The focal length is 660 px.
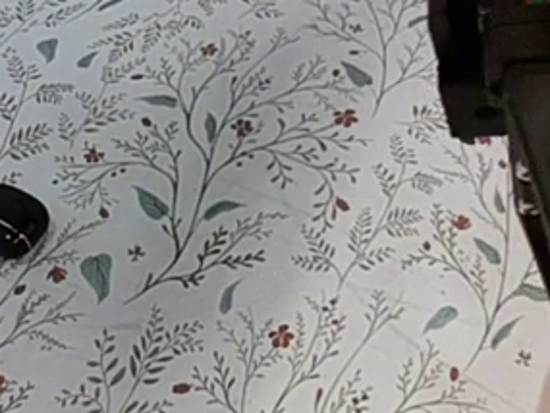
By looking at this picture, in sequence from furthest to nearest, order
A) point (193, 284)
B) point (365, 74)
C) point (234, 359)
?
point (365, 74) > point (193, 284) > point (234, 359)

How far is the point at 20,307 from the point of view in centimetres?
36.4

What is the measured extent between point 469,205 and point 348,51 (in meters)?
0.171

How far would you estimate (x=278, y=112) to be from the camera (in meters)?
0.474

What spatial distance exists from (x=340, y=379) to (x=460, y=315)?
8.3cm

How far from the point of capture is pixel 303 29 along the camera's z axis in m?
0.536

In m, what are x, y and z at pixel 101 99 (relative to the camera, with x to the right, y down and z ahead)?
(-0.129, -0.079, 0.474)

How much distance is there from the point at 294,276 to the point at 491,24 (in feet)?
0.889

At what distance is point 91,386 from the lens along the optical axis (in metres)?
0.338

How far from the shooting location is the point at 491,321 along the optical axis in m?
0.378

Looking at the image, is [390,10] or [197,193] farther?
[390,10]

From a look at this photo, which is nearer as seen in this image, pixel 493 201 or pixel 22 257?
pixel 22 257

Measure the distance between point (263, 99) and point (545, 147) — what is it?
0.370 metres

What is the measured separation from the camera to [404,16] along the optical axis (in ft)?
1.830

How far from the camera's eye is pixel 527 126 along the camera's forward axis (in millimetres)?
127

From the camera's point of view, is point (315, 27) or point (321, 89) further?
point (315, 27)

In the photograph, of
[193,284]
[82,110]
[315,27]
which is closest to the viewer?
[193,284]

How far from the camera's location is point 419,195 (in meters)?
0.433

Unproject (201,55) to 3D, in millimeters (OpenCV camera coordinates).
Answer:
(-57, -120, 511)

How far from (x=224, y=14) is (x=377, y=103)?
160mm

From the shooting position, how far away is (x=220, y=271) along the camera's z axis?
390 millimetres

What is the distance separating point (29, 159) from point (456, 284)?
0.294m

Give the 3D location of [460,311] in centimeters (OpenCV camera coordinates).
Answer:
(11.1, 6.3, 38.1)
